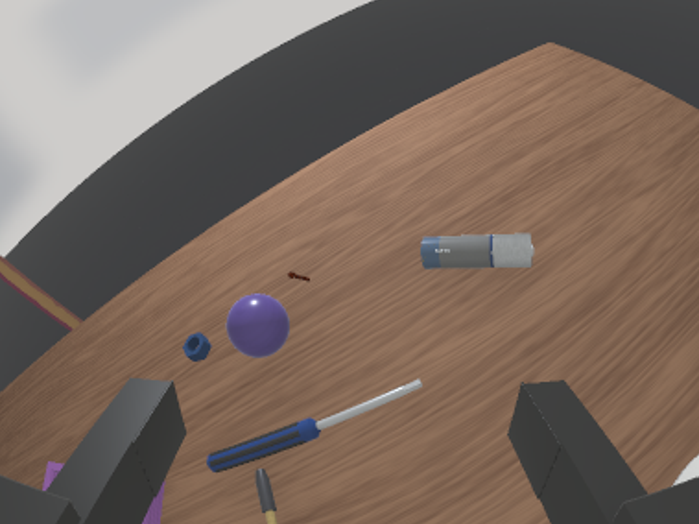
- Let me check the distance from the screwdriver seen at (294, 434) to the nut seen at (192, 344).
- 13.0 cm
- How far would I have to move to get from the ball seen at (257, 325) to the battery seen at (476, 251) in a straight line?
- 14.2 cm
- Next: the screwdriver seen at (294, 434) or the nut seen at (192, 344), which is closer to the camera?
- the screwdriver
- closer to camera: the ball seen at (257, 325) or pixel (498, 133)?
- the ball seen at (257, 325)
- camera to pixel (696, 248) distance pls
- 19.4 cm
